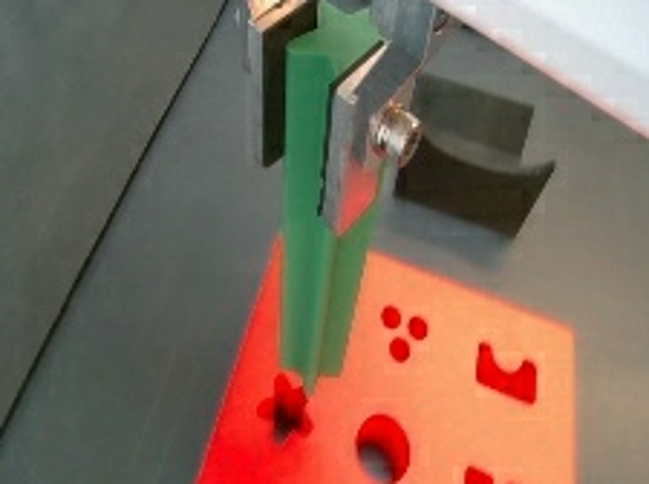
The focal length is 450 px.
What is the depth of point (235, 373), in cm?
31.6
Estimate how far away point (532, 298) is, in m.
0.402
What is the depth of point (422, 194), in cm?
43.4
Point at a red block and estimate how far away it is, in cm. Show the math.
Pixel: (408, 479)
Opposite edges: (214, 439), (572, 439)
Size in pixels = 572 - 214 = 358 px
Actual size: about 23.9 cm
Depth = focal length * actual size / size in pixels = 450 * 23.9 / 358 = 30.0 cm
